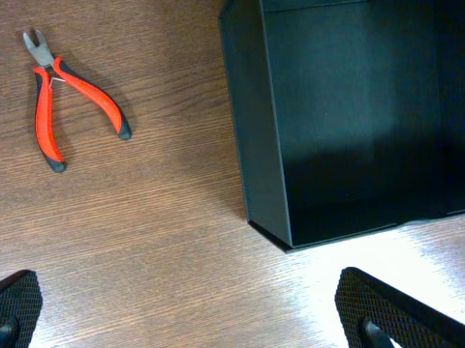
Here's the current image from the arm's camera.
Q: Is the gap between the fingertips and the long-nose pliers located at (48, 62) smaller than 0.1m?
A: no
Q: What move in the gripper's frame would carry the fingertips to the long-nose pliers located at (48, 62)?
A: left: 0.108m, up: 0.044m, forward: 0.183m
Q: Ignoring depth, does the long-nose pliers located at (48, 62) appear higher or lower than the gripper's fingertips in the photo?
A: higher
